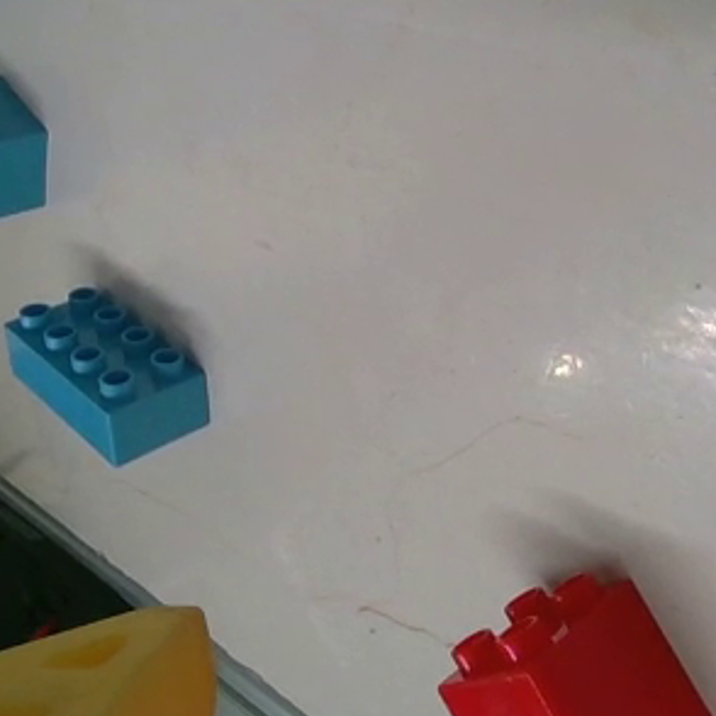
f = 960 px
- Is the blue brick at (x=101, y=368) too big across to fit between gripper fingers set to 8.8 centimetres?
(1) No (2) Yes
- (1)
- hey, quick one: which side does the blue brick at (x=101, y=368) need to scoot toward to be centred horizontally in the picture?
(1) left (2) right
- (2)
